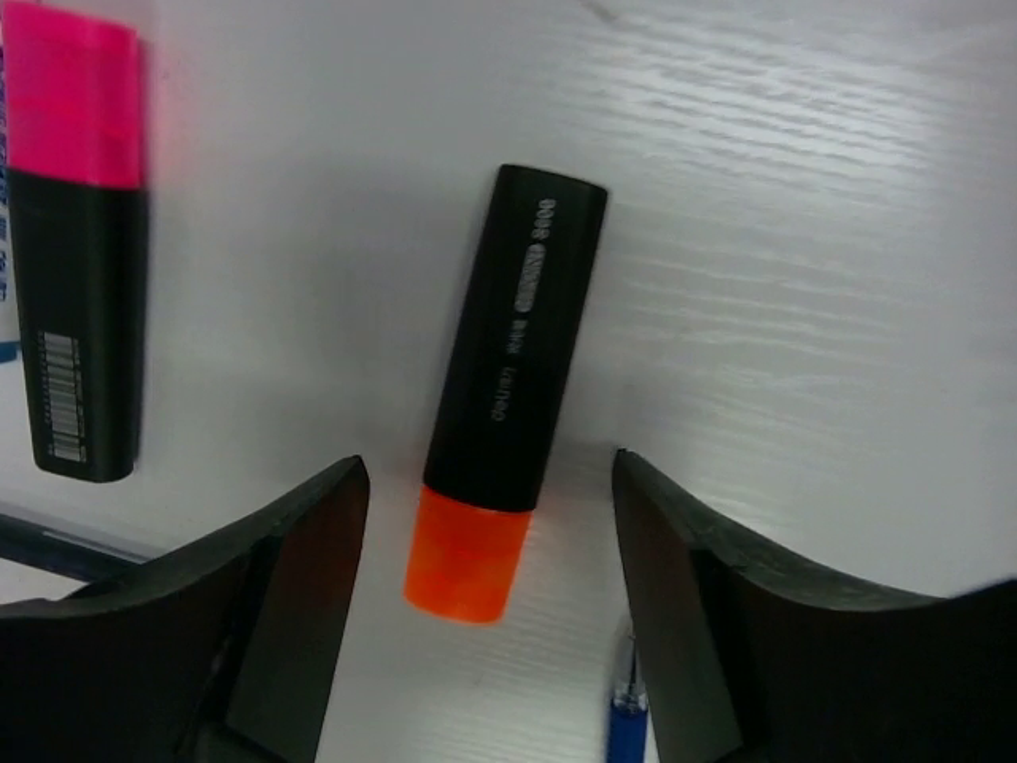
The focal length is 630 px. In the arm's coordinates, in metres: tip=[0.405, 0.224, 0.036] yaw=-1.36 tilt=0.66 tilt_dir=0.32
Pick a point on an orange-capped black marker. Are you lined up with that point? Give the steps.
Orange-capped black marker: at (520, 317)
Going straight down, the gripper lands at: (489, 467)
Error right in the image ≈ 0.008 m
Error up in the image ≈ 0.036 m
Image right, in the arm's axes = (cos(yaw), sin(yaw)) = (cos(-1.36), sin(-1.36)) = (0.209, -0.978)
Image up, in the arm's axes = (-sin(yaw), cos(yaw)) = (0.978, 0.209)
Move = error right · image right + error up · image up = 0.008 · (0.209, -0.978) + 0.036 · (0.978, 0.209) = (0.037, 0.000) m
New position = tip + move = (0.405, 0.224) + (0.037, 0.000) = (0.442, 0.224) m
Length of the move = √(0.037² + 0.000²) = 0.037 m
Lined up (within 0.02 m)? 0.037 ≥ 0.02, so no
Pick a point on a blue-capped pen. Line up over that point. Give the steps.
Blue-capped pen: at (630, 703)
Going straight down, the gripper lands at: (489, 467)
Error right in the image ≈ 0.035 m
Error up in the image ≈ -0.070 m
Image right, in the arm's axes = (cos(yaw), sin(yaw)) = (cos(-1.36), sin(-1.36)) = (0.209, -0.978)
Image up, in the arm's axes = (-sin(yaw), cos(yaw)) = (0.978, 0.209)
Move = error right · image right + error up · image up = 0.035 · (0.209, -0.978) + (-0.070) · (0.978, 0.209) = (-0.061, -0.049) m
New position = tip + move = (0.405, 0.224) + (-0.061, -0.049) = (0.344, 0.175) m
Length of the move = √((-0.061)² + (-0.049)²) = 0.078 m
Lined up before the move (within 0.02 m)? 0.078 ≥ 0.02, so no
